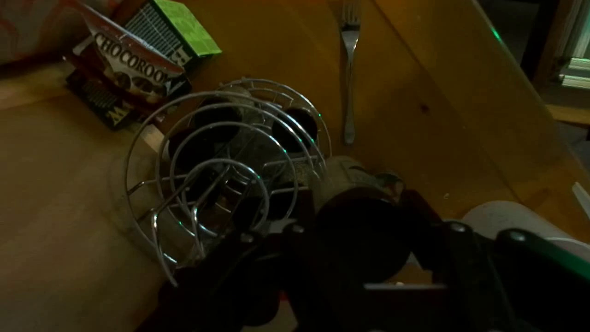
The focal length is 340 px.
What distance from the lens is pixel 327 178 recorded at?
0.583 feet

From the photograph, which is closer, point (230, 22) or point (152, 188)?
point (152, 188)

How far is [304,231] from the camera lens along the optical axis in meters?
0.124

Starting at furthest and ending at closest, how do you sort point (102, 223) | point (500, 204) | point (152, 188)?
point (500, 204) > point (152, 188) > point (102, 223)

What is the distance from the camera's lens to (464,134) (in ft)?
1.383

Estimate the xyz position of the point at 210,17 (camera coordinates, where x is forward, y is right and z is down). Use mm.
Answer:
(400, -102, -178)

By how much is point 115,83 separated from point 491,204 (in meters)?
0.459

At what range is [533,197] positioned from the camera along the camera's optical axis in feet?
1.442

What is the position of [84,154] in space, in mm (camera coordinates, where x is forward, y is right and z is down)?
(330, -207, -13)

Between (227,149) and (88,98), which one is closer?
(227,149)

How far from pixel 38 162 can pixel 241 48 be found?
239 mm

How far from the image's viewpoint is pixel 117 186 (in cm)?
33.8

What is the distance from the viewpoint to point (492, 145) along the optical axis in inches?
16.64

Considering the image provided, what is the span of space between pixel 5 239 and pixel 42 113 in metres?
0.138

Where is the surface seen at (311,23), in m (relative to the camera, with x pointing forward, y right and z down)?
(0.393, 0.017, -0.167)

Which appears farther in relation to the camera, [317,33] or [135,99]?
[317,33]

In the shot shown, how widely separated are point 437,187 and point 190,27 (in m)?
0.359

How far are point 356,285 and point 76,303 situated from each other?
245 mm

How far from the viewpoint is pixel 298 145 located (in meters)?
0.306

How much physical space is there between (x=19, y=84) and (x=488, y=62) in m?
0.492

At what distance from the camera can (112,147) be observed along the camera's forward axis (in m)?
0.363

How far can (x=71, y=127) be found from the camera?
1.106ft

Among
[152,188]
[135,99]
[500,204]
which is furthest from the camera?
[500,204]
